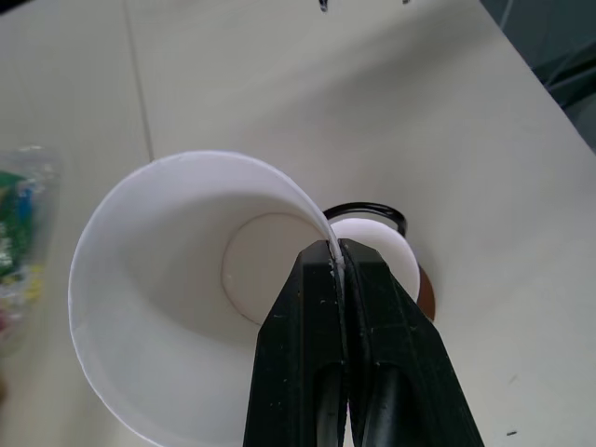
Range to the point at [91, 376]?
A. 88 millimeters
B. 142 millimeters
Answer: A.
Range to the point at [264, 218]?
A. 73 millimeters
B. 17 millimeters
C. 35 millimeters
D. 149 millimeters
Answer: D.
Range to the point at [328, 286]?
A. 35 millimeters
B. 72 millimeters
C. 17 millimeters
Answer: B.
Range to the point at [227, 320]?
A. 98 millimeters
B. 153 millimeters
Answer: B.
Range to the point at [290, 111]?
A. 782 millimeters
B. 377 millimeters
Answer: B.
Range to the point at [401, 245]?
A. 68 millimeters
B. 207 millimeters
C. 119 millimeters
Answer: B.
